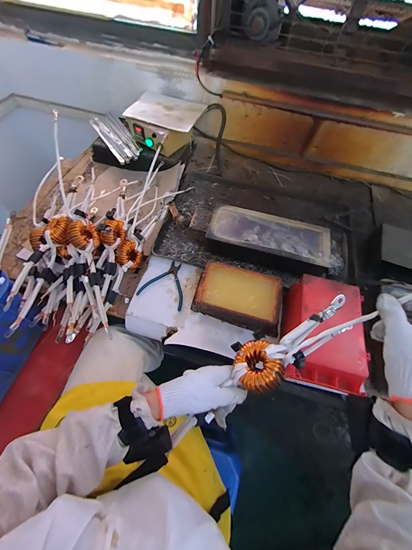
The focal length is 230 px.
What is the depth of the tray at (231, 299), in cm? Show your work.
Opposite edges: (195, 289), (280, 312)
Real size: about 23.2 cm
Size in the image = sqrt((280 - 195)^2 + (312 - 289)^2) = 88 px
Depth = focal length * real size / size in the image = 230 * 23.2 / 88 = 60.6 cm
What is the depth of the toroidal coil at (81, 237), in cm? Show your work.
Opposite edges: (66, 237), (99, 237)
Real size: about 8.5 cm
Size in the image = 99 - 66 = 33 px
Depth = focal length * real size / size in the image = 230 * 8.5 / 33 = 59.2 cm
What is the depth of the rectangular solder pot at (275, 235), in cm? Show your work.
Opposite edges: (208, 224), (330, 254)
Real size: about 37.8 cm
Size in the image = sqrt((330 - 208)^2 + (254 - 224)^2) = 126 px
Depth = focal length * real size / size in the image = 230 * 37.8 / 126 = 69.0 cm
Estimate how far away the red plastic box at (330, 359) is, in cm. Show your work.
Opposite edges: (323, 278), (323, 387)
Real size: about 24.3 cm
Size in the image = 387 - 278 = 109 px
Depth = focal length * real size / size in the image = 230 * 24.3 / 109 = 51.3 cm
